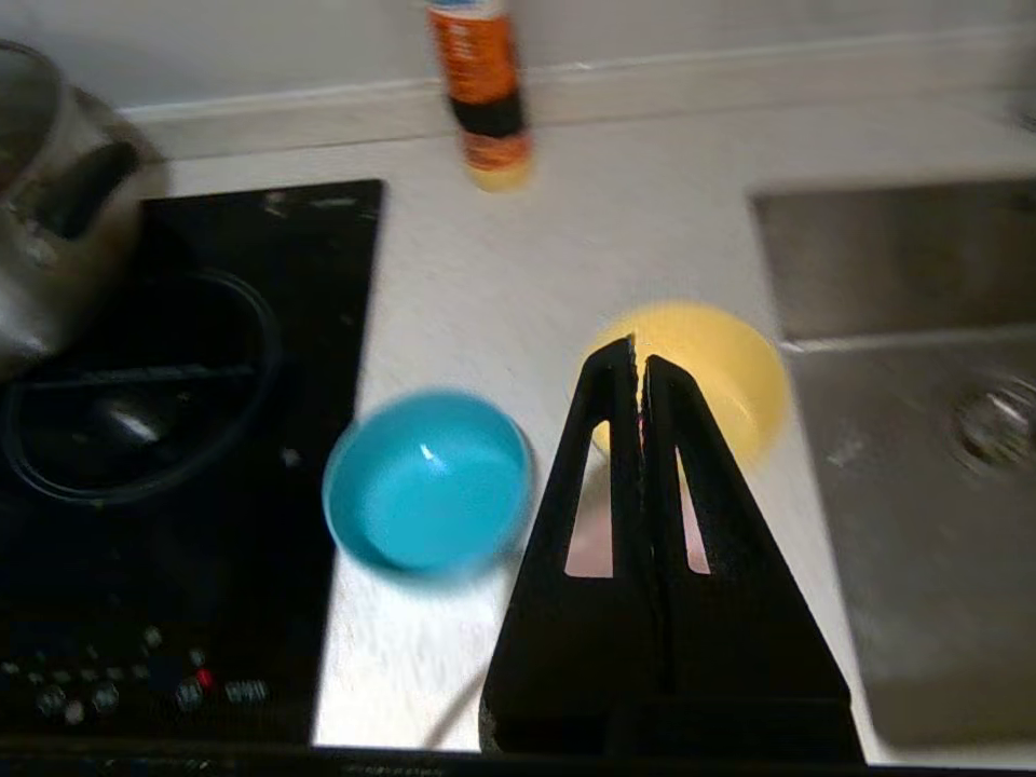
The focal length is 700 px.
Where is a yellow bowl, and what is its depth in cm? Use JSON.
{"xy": [724, 368], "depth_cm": 44.4}
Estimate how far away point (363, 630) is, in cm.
37.7
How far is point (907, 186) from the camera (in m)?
0.537
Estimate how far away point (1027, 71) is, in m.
0.563
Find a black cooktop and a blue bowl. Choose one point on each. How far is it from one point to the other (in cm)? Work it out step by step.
Black cooktop: pixel (142, 432), depth ≈ 44.6 cm
Blue bowl: pixel (427, 487), depth ≈ 41.1 cm
Gap across the image ≈ 19.3 cm
Depth gap = 44.6 - 41.1 = 3.5 cm
Total distance = √(gap across the image² + depth gap²) = √(19.3² + 3.5²) = 19.6 cm
